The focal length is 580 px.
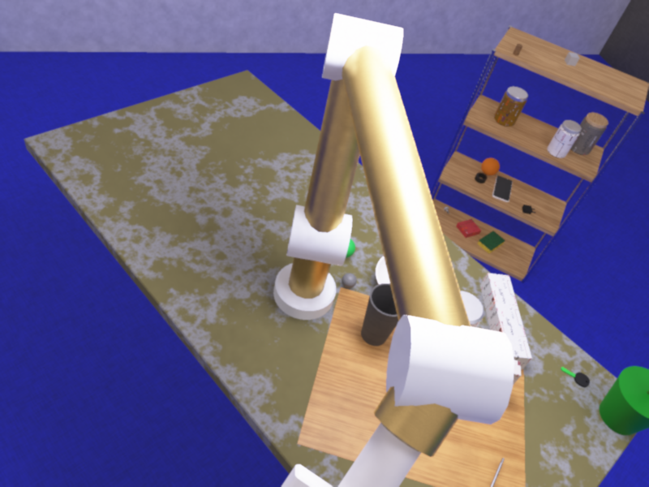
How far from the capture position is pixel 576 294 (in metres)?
2.506

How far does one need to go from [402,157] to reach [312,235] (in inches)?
11.56

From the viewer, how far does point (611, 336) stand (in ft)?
7.811

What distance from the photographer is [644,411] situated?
0.909 m

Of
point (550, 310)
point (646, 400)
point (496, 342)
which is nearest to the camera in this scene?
point (496, 342)

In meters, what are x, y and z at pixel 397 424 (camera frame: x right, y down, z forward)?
(0.062, 0.154, 0.491)

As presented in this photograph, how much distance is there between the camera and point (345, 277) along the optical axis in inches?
41.72

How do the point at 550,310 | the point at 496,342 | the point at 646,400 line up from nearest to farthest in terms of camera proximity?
1. the point at 496,342
2. the point at 646,400
3. the point at 550,310

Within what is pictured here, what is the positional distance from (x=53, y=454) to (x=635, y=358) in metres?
2.149

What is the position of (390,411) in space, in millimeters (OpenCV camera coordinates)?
(57, 146, 499)

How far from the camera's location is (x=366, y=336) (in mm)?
991

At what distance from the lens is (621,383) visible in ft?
3.073

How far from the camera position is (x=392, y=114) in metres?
0.660

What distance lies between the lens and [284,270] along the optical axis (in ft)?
3.385

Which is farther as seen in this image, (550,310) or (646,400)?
(550,310)

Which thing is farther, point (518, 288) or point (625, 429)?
point (518, 288)

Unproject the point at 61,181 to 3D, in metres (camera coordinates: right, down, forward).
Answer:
(-0.513, -0.121, 1.123)

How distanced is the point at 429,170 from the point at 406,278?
2.425 meters

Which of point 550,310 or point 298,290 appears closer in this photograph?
point 298,290

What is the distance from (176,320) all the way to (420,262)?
21.58 inches

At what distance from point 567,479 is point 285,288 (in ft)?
1.787

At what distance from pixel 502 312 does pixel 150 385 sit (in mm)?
1258

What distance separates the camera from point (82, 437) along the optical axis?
1.727m
